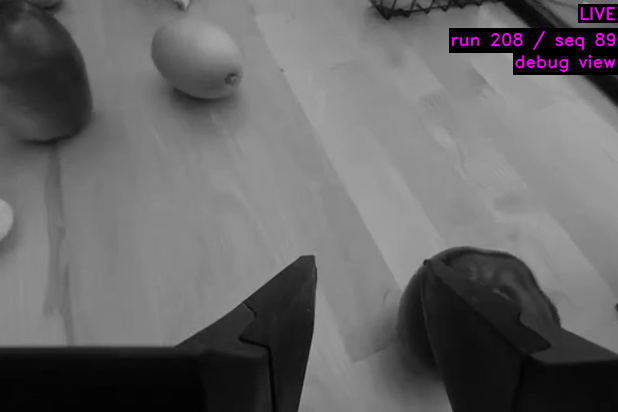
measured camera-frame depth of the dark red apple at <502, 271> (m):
0.169
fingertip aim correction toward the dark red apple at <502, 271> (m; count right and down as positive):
(0.065, 0.031)
